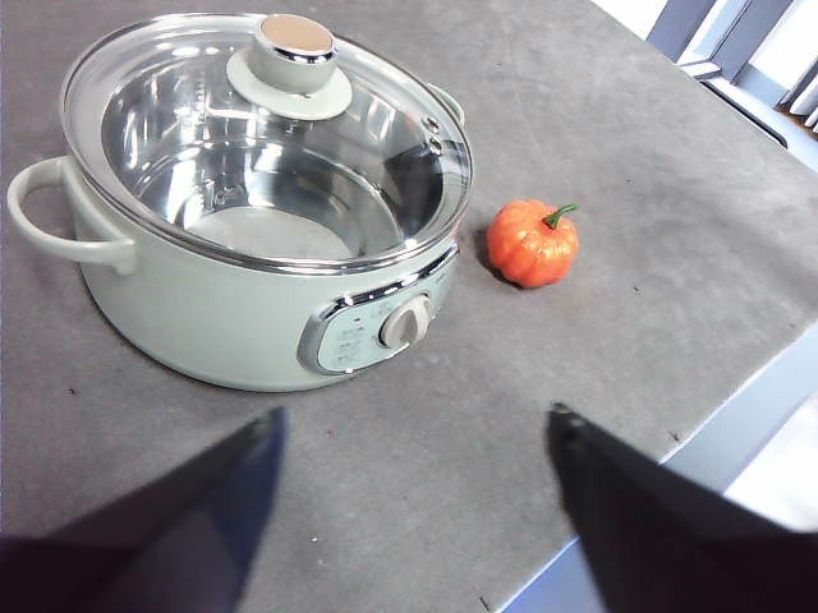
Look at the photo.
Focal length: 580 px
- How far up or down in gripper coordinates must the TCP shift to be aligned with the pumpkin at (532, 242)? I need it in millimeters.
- 50 millimeters down
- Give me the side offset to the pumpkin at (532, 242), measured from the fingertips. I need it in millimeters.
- 98 millimeters to the right
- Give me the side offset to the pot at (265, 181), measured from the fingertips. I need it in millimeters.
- 124 millimeters to the left
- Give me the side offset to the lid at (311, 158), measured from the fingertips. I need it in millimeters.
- 85 millimeters to the left
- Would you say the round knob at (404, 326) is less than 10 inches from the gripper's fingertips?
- yes
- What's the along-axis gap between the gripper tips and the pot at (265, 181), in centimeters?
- approx. 36.2 centimeters
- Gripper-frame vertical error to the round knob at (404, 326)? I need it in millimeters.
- 60 millimeters down
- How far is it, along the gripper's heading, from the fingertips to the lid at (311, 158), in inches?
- approx. 14.0 inches
